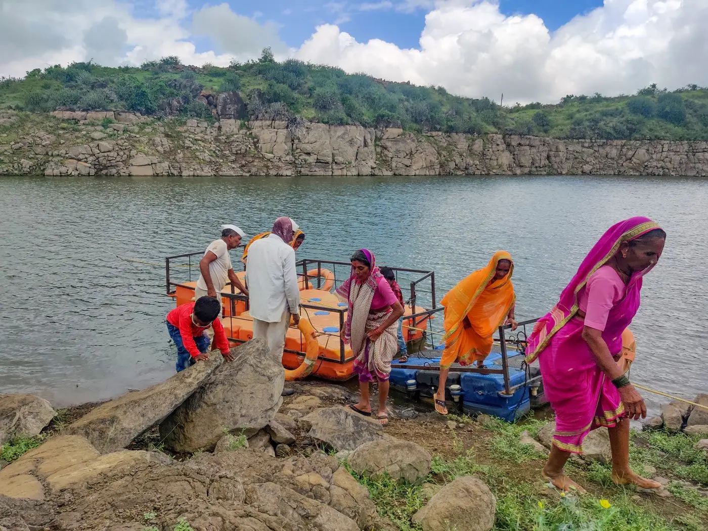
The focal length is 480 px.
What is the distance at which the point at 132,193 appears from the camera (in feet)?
111

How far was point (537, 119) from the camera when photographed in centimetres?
7725

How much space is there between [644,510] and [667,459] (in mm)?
2006

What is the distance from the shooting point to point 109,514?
2598 mm

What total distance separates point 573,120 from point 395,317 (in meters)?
84.9

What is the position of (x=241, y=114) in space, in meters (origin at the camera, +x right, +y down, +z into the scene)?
(-13.47, -18.14, 57.97)

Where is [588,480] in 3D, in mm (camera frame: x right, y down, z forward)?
(2072, 1898, 4270)

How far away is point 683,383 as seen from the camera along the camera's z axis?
30.5 feet

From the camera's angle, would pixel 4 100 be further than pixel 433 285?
Yes

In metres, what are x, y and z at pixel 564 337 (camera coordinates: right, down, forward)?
(1.56, 0.53, 3.59)

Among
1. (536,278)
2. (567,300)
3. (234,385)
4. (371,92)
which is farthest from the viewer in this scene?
(371,92)

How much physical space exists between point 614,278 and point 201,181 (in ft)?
145

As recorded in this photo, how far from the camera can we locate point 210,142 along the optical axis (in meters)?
53.4

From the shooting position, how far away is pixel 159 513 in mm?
2586

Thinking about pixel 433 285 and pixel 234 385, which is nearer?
pixel 234 385

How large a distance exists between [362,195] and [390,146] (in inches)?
1019

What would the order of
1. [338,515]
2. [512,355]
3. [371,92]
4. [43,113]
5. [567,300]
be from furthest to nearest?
[371,92] > [43,113] > [512,355] > [567,300] > [338,515]

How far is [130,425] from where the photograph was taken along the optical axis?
4.39m

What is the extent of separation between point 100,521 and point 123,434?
1.98 metres

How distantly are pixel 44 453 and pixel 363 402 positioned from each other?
3.57 metres

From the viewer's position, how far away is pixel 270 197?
35250mm

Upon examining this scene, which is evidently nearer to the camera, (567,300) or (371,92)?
(567,300)

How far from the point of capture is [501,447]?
5027mm
